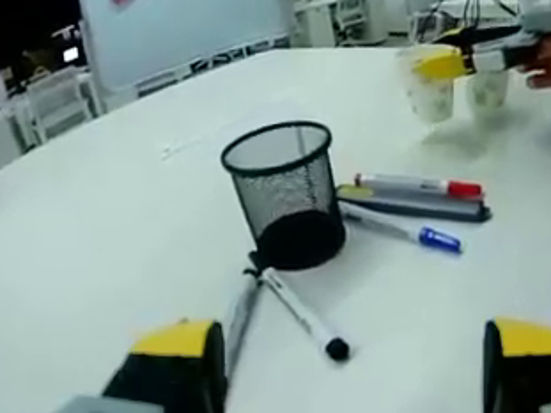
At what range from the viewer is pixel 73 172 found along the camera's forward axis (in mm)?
672

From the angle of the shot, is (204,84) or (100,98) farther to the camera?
(100,98)

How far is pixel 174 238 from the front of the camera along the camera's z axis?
396 mm

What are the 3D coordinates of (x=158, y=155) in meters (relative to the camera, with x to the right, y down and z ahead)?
(-0.206, -0.082, 0.627)

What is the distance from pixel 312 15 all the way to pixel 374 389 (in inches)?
176.46

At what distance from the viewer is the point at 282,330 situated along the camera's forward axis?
0.259 metres

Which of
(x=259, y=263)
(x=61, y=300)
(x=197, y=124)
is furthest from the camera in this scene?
(x=197, y=124)

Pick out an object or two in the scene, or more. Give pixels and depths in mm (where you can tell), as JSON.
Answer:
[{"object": "black mesh pen holder", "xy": [286, 192]}, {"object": "blue-capped marker", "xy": [397, 233], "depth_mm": 311}, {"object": "long white table", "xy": [91, 245], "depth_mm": 421}, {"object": "red-capped marker", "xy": [419, 187], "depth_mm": 337}]

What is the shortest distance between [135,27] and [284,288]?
1.302 meters

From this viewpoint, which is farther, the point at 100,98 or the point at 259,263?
the point at 100,98

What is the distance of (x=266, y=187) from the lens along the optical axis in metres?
0.264

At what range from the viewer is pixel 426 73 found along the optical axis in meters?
0.342

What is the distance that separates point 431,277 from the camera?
0.258 m

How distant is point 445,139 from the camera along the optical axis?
1.410ft

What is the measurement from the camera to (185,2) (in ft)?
4.231

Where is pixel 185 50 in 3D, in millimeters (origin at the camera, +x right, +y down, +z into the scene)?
(-381, -596, 1366)

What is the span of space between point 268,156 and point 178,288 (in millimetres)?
144

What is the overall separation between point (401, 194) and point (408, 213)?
0.022 meters
